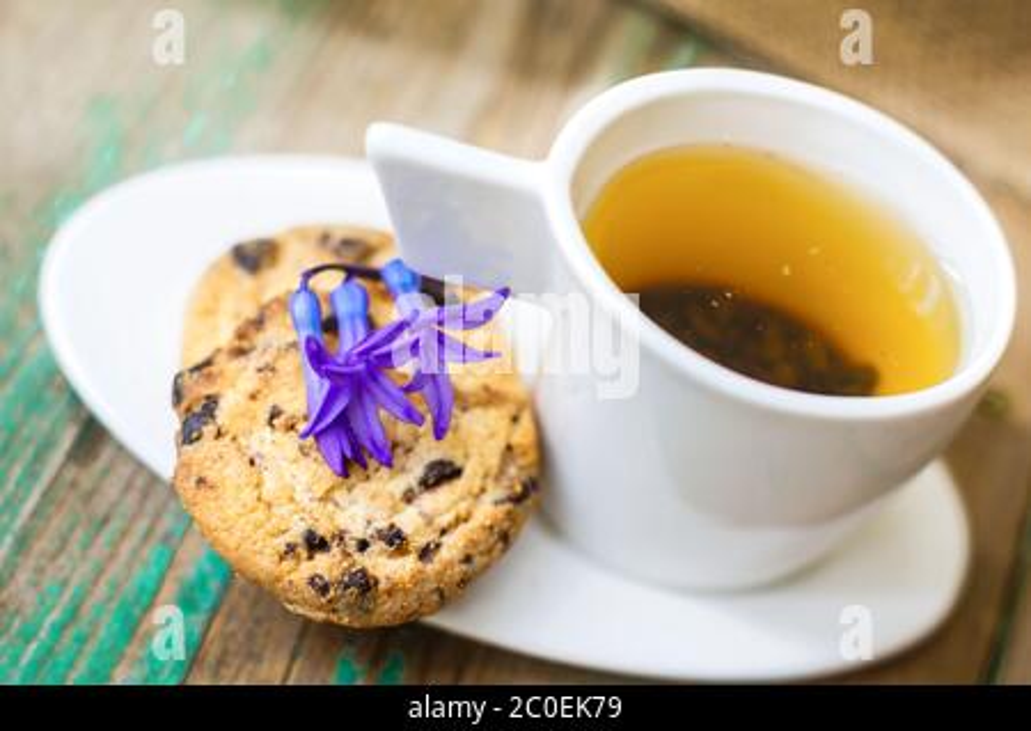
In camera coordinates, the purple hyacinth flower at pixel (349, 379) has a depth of 14 in.
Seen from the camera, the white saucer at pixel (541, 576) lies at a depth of 15 in.
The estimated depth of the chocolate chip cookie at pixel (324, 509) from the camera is 14 in.
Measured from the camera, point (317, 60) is 19 in away.
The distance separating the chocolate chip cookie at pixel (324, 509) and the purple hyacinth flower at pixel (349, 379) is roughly 1 in.
